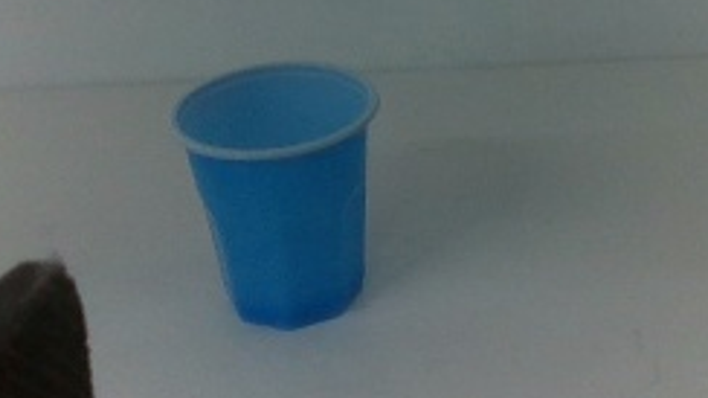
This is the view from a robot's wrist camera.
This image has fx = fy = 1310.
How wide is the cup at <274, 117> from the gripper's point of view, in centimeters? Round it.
Somewhere near 5 cm.
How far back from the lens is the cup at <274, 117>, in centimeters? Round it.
About 47 cm from the camera.
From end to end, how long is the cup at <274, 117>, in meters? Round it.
0.09 m end to end.
